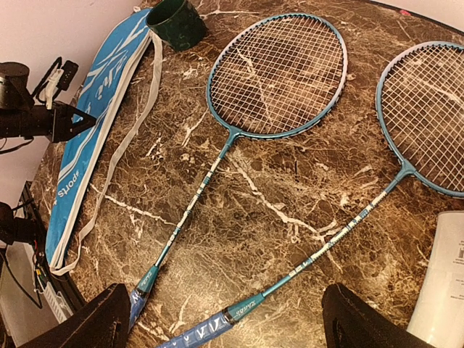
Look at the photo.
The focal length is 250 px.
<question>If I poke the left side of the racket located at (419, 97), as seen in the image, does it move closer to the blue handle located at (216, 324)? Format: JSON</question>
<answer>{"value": "no"}</answer>
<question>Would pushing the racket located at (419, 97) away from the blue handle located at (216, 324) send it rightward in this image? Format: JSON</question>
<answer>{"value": "yes"}</answer>
